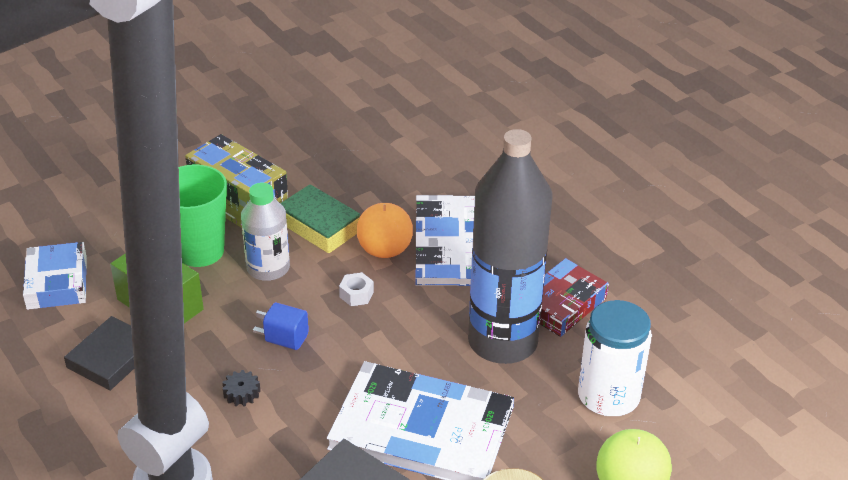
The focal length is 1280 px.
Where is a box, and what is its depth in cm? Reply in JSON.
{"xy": [569, 296], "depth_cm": 161.8}
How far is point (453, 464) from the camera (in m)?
1.423
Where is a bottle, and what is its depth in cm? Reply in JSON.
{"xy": [265, 234], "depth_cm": 162.5}
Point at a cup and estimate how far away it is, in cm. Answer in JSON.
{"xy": [204, 218], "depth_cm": 163.2}
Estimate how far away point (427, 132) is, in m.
1.929
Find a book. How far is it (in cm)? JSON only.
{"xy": [444, 240], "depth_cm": 172.1}
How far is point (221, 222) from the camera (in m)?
1.666
